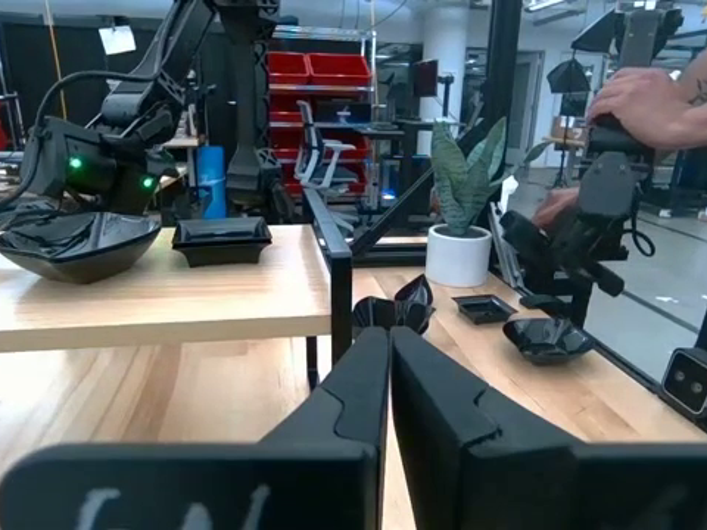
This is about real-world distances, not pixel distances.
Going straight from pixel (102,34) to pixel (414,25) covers 261.2 centimeters.
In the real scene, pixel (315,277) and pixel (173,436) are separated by 20.1 centimeters, point to point.
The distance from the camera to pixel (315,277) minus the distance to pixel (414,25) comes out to -364.0 centimeters.
